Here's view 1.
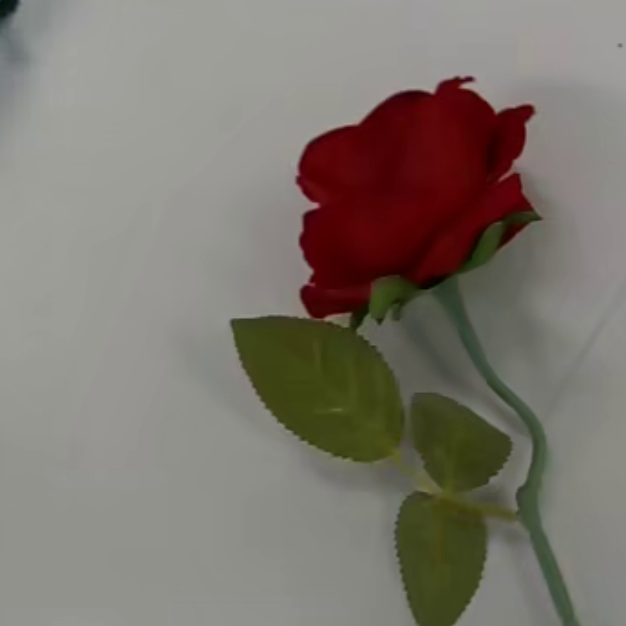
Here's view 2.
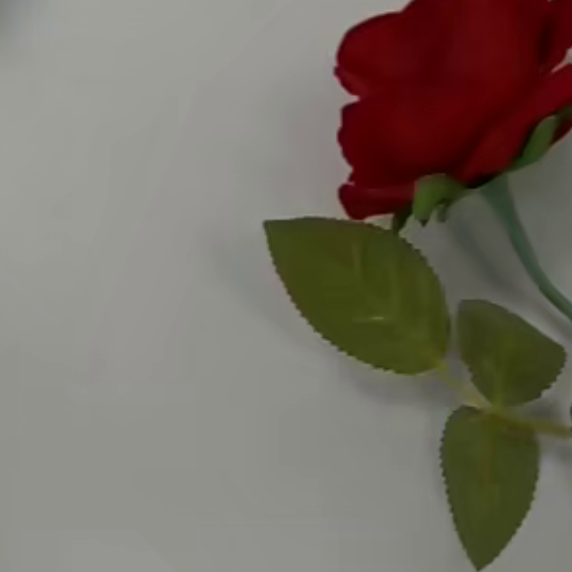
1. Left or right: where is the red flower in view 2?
right
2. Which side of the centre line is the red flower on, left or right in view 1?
right
